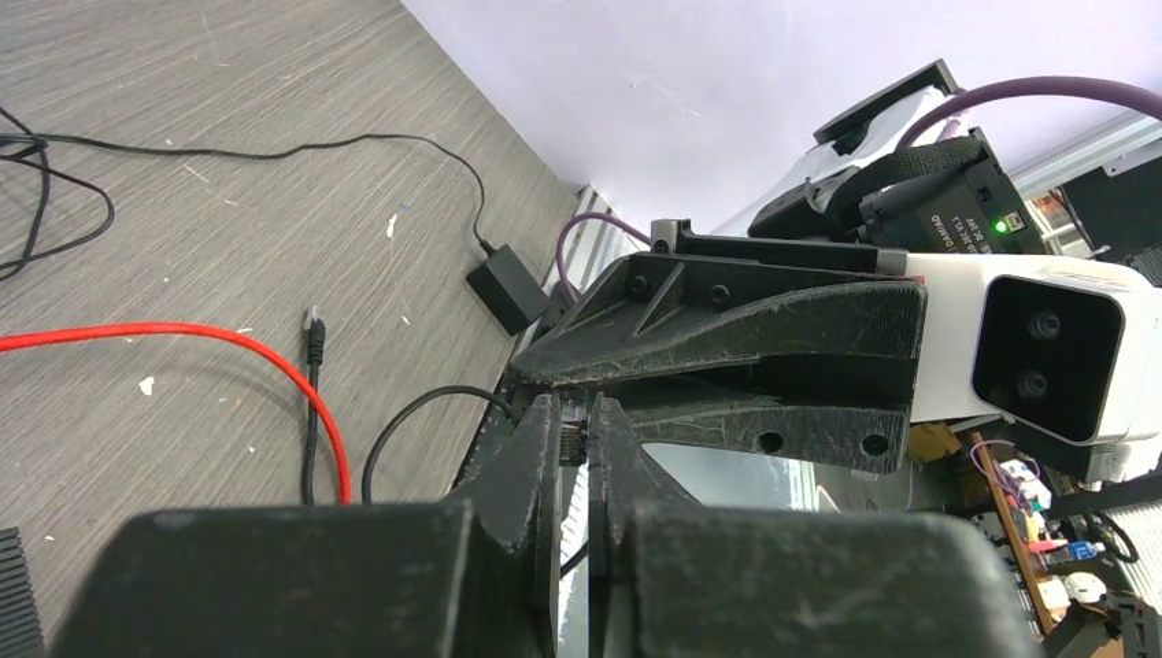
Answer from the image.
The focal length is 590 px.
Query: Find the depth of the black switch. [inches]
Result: 21.0 inches
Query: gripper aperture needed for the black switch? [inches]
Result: 2.7 inches
